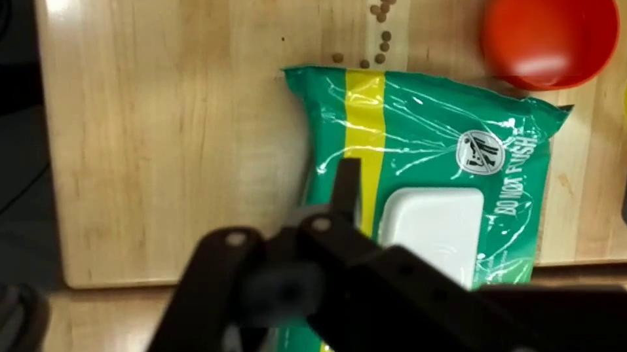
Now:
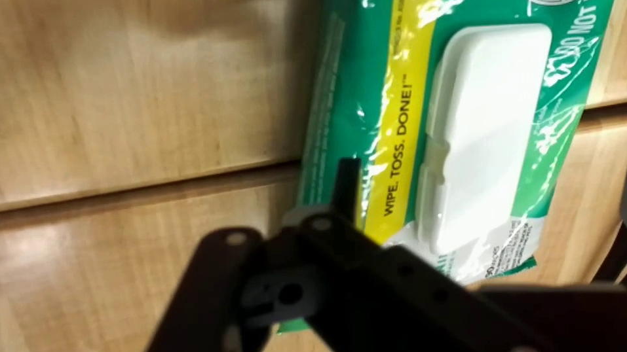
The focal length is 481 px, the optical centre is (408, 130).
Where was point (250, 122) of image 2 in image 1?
hidden
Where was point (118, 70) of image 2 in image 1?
[176, 200]
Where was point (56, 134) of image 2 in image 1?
[130, 239]
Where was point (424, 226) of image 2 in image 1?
hidden
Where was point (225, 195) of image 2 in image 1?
hidden
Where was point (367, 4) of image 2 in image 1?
[320, 171]
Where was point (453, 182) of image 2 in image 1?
hidden
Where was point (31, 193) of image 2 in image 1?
[107, 278]
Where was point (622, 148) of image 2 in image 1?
hidden
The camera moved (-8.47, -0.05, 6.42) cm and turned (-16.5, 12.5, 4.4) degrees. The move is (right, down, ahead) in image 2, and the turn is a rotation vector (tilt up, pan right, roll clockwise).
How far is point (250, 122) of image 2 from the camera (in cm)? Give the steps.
Same point in image 1: hidden, so can't triangulate
Depth ≈ 22.6 cm
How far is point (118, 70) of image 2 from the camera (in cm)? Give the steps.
Same point in image 1: (176, 200)
Lens distortion: small
With the camera's turn undone = (176, 200) rotated by (16.5, -12.5, -4.4) degrees = (32, 85)
Disparity in x = 32 − 118 = -86 px
Pixels from centre = 32 − 408 = -376 px
Depth = (focal length × move right − pixels from centre × move ahead) / disparity = (481 × (-8.47) − (-376) × 6.42) / (-86) = (-4074.07 − (-2413.92)) / (-86) = -1660.15 / (-86) = 19.3 cm
